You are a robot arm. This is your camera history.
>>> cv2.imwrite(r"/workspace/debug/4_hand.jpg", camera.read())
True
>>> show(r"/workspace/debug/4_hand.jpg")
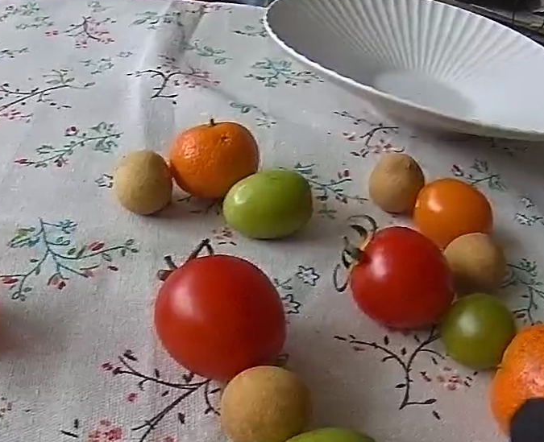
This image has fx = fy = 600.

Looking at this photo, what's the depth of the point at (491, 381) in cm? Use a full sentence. The distance between the camera and the point at (491, 381) comes out to 20.3 cm.
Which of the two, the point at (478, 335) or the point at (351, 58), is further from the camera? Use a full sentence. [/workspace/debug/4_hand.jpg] Between the point at (478, 335) and the point at (351, 58), the greater distance from the camera belongs to the point at (351, 58).
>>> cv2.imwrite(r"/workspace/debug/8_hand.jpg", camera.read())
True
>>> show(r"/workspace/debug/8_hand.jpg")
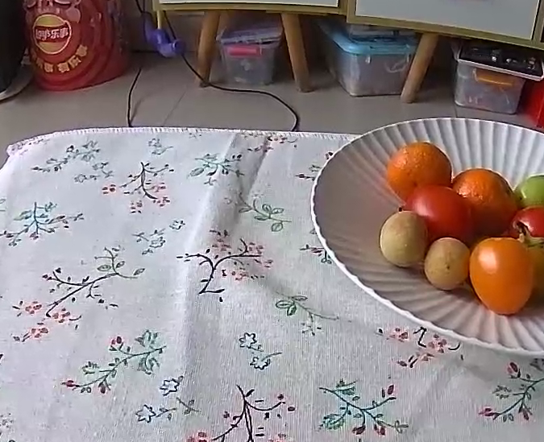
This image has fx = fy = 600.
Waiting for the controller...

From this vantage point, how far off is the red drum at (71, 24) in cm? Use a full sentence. Along the camera's viewing axis, the red drum at (71, 24) is 125.3 cm out.
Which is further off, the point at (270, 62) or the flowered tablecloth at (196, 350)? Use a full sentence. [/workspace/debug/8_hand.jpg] Of the point at (270, 62) and the flowered tablecloth at (196, 350), the one with the larger depth is the point at (270, 62).
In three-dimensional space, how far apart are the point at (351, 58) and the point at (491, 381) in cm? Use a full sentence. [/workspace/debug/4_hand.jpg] Going straight from the point at (351, 58) to the point at (491, 381) covers 24.2 cm.
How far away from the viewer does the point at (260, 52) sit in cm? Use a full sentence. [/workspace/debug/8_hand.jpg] The image puts the point at (260, 52) at a depth of 126.6 cm.
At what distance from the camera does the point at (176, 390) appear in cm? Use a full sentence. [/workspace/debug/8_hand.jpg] The point at (176, 390) lies at roughly 27.0 cm from the camera.
